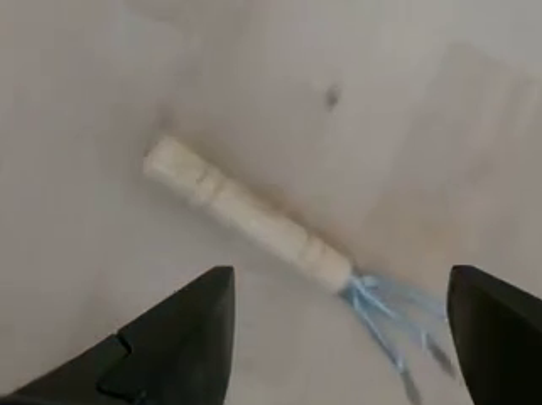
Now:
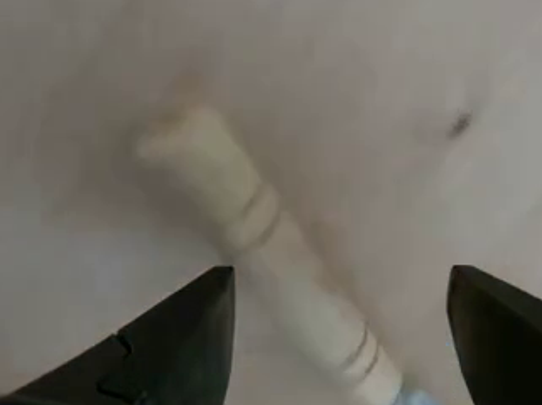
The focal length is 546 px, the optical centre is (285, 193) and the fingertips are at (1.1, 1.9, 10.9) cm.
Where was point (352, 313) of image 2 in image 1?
[294, 227]
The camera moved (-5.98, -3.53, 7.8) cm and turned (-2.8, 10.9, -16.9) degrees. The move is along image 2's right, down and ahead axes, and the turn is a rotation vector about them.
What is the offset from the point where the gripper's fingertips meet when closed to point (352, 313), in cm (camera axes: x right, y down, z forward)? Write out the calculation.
Same point in image 1: (294, 227)
Lens distortion: small
Without the rotation = (294, 227) rotated by (2.8, -10.9, 16.9) degrees = (184, 187)
Parallax in x = 184 - 352 = -168 px
Pixels from centre = 184 - 285 = -101 px
Depth = (focal length × move right - pixels from centre × move ahead) / parallax = (546 × (-5.98) - (-101) × 7.8) / (-168) = (-3265.08 - (-787.8)) / (-168) = -2477.28 / (-168) = 14.7 cm
Right of the camera = (x - centre x) × depth / focal length = (352 - 285) × 14.7 / 546 = 1.8 cm
Down from the camera = (y - centre y) × depth / focal length = (313 - 193) × 14.7 / 546 = 3.2 cm
Offset = (right, down, depth) - fingertips = (1.8, 3.2, 14.7) - (1.1, 1.9, 10.9) = (0.7, 1.3, 3.8) cm
Between the fingers? no
